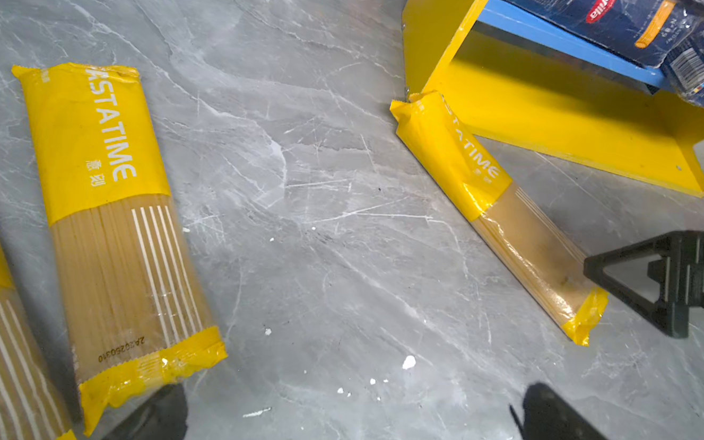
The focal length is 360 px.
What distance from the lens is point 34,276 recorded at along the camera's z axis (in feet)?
0.834

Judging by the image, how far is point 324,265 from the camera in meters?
0.319

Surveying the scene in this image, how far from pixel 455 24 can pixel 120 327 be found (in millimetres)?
368

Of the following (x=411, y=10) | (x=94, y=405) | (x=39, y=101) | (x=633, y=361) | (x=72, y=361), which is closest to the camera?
(x=94, y=405)

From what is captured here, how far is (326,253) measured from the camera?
326mm

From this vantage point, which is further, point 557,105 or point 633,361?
point 557,105

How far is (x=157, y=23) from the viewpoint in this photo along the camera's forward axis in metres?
0.384

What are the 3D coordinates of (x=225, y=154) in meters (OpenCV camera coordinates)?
(-0.121, -0.060, 0.339)

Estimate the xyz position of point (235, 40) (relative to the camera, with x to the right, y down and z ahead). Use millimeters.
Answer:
(-136, -196, 407)

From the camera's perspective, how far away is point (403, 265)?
0.343 m

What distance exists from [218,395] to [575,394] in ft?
1.037

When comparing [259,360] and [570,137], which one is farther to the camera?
[570,137]

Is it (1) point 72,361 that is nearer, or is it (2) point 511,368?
(1) point 72,361

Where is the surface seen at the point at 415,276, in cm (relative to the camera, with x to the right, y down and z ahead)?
(6.0, 5.0, 34.2)

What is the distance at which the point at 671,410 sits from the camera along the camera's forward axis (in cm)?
36.2

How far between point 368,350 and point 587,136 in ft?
1.494

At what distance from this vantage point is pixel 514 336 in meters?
0.345

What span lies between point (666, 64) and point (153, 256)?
0.521m

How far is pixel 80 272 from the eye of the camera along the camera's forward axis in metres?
0.240

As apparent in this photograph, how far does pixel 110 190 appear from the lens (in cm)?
26.4

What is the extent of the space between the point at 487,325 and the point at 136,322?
0.290 meters

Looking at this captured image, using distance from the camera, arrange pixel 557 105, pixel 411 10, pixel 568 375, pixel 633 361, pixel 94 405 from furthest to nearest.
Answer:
pixel 557 105 > pixel 411 10 > pixel 633 361 > pixel 568 375 > pixel 94 405

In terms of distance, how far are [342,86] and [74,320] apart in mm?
332
